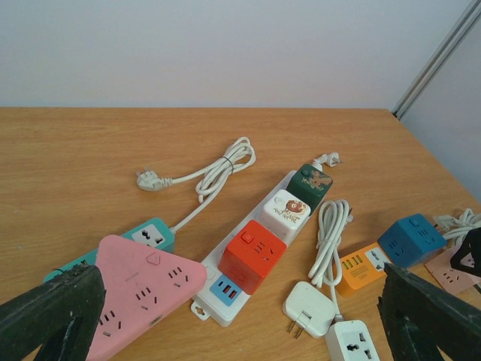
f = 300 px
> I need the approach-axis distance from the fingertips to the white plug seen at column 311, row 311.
Still 20.9 centimetres.
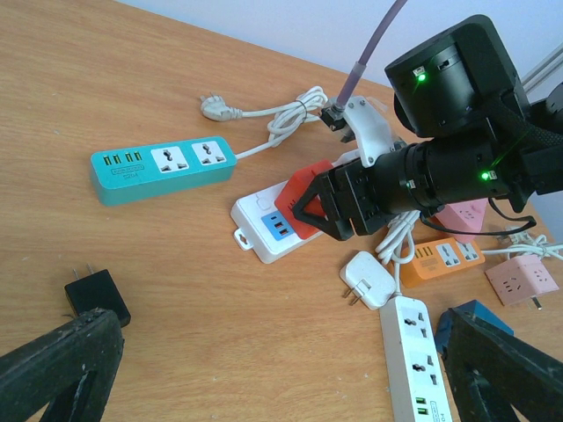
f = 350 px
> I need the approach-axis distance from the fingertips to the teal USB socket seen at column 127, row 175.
Still 25.8 centimetres.
